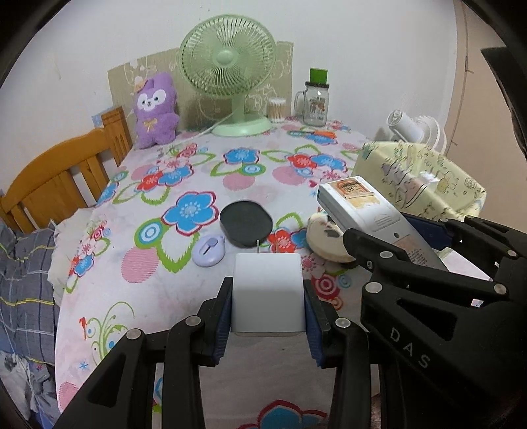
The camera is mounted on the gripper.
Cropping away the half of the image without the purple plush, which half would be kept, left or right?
left
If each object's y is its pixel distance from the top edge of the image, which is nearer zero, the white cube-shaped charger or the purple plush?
the purple plush
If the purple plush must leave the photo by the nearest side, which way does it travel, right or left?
left
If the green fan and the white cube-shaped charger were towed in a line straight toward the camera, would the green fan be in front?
no
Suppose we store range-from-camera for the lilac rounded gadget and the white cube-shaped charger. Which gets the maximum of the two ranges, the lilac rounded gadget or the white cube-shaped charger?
the lilac rounded gadget
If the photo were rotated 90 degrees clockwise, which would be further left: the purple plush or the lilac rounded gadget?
the lilac rounded gadget
